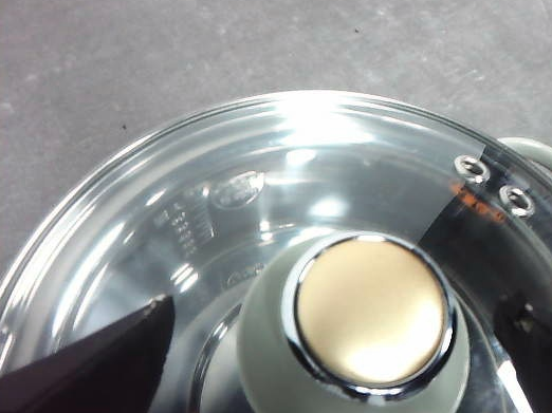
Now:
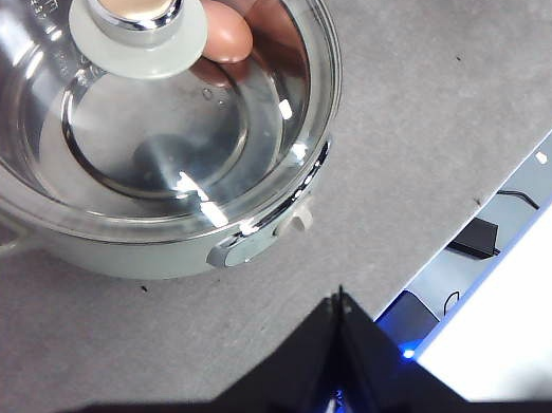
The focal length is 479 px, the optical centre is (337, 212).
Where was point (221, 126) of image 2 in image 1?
hidden
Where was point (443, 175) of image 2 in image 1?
out of view
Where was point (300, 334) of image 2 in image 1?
on the gripper
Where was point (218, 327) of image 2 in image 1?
out of view
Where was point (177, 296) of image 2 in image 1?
out of view
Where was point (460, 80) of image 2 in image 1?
out of view
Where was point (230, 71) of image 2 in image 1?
hidden
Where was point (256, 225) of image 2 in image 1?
out of view
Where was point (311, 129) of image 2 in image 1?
out of view
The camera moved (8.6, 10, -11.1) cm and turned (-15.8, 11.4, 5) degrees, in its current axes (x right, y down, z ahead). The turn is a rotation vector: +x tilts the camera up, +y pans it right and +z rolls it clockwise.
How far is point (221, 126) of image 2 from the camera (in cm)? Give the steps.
In image 1: hidden, so can't triangulate
Depth by eye: about 40.2 cm
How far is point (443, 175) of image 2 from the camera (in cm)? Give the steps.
In image 1: out of view, so can't triangulate
Depth by eye: about 48.6 cm
